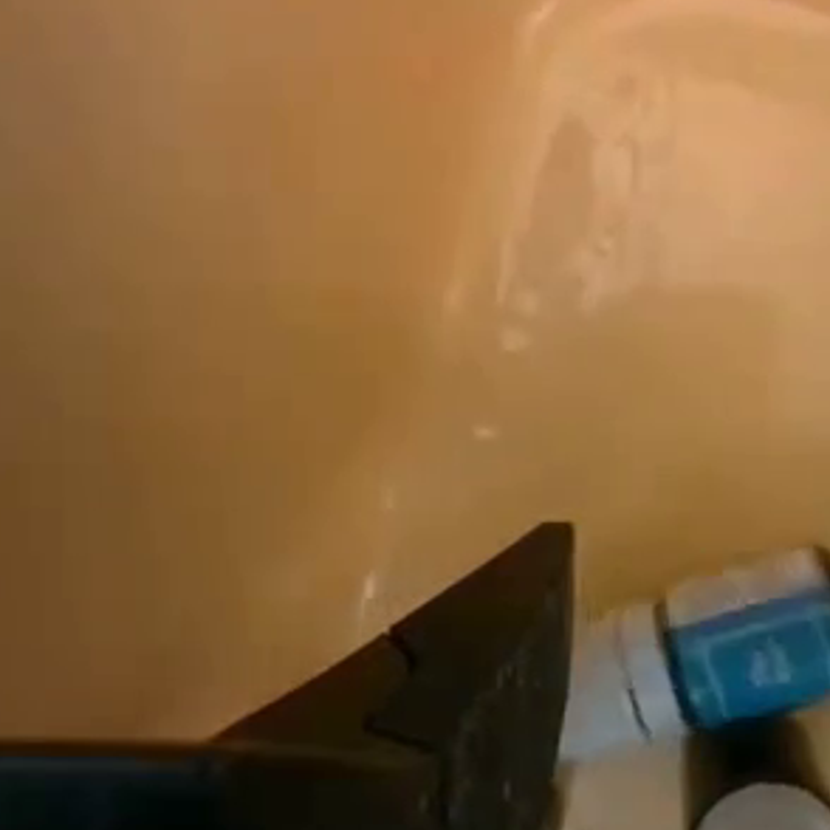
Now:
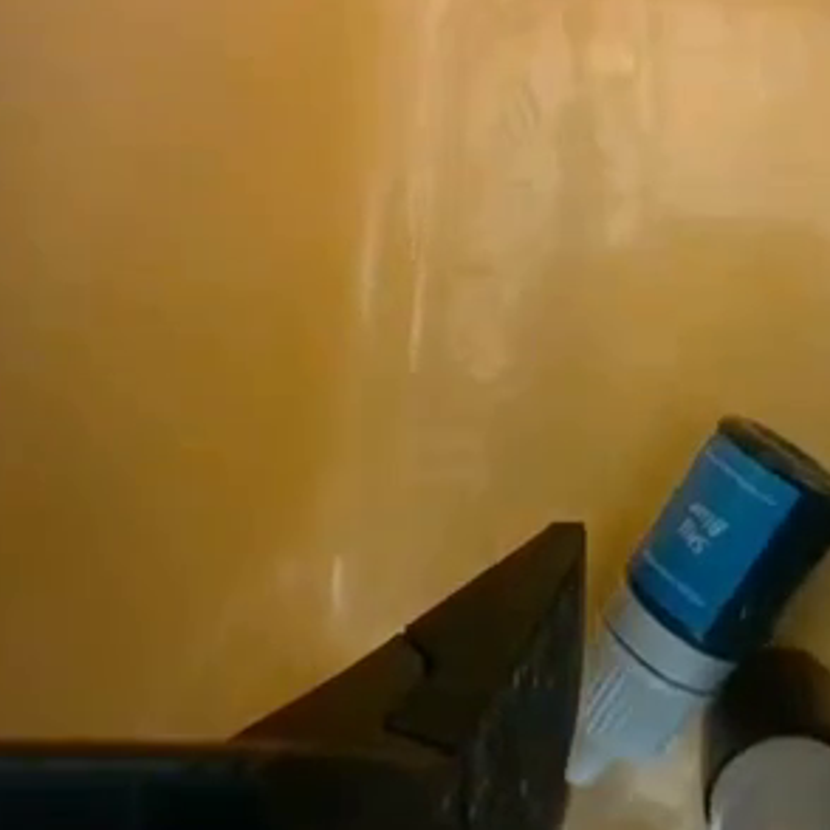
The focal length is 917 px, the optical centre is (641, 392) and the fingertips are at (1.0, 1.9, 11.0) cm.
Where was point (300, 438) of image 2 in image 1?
[350, 453]
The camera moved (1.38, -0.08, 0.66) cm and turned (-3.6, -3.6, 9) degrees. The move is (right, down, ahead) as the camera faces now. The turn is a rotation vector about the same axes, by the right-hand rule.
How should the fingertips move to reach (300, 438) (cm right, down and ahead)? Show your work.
Match in image 1: (350, 453)
Lens distortion: small
Corrected for the turn = (350, 453) rotated by (3.6, 3.6, -9) degrees = (421, 434)
Parallax in x = 421 - 300 = 121 px
Pixels from centre = 421 - 641 = -220 px
Depth = (focal length * move right - pixels from centre * move ahead) / parallax = (917 * 1.38 - (-220) * 0.66) / 121 = (1265.46 - (-145.2)) / 121 = 1410.66 / 121 = 11.7 cm
Right of the camera = (x - centre x) * depth / focal length = (300 - 641) * 11.7 / 917 = -4.4 cm
Down from the camera = (y - centre y) * depth / focal length = (438 - 392) * 11.7 / 917 = 0.6 cm
From the fingertips = (right, down, depth) - fingertips = (-4.4, 0.6, 11.7) - (1.0, 1.9, 11.0) = (-5.4, -1.3, 0.7) cm
Between the fingers? no
